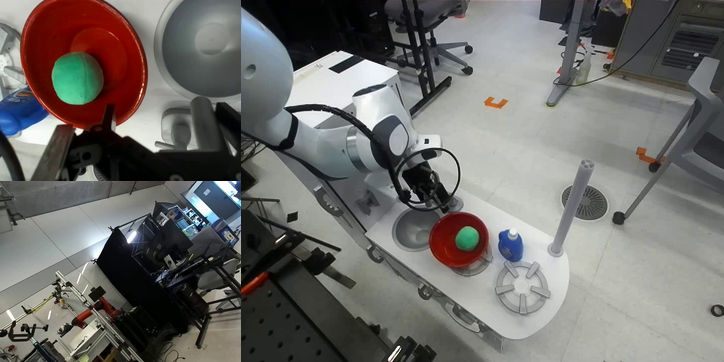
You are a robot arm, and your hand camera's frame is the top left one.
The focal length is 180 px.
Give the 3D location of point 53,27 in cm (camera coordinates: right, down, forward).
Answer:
(-8.7, -8.2, 24.7)

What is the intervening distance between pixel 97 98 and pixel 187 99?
130mm

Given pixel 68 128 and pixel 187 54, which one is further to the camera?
pixel 187 54

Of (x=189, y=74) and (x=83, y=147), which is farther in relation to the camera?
(x=189, y=74)

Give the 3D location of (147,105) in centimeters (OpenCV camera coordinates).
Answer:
(4.2, 2.3, 28.6)

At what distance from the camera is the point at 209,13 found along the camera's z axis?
0.25 metres

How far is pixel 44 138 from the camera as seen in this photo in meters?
0.39

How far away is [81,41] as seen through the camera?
27.1cm

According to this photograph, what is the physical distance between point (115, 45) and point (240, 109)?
0.662 feet

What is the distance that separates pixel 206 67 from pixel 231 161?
212 millimetres

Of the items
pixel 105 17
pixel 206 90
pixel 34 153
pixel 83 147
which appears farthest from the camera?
pixel 34 153

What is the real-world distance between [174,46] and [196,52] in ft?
0.12

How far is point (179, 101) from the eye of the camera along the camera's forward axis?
267 mm

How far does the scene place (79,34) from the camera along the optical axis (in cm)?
26.8

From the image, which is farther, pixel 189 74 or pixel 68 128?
pixel 189 74

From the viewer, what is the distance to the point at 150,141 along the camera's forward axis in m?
0.31

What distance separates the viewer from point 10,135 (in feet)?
0.88

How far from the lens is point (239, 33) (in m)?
0.24

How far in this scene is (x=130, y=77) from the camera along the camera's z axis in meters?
0.24

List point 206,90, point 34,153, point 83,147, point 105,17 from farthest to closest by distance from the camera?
point 34,153
point 206,90
point 105,17
point 83,147

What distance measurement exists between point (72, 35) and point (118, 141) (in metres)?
0.21

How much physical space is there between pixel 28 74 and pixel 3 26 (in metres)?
0.12

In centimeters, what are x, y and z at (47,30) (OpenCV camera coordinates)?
(-9.4, -7.7, 24.6)
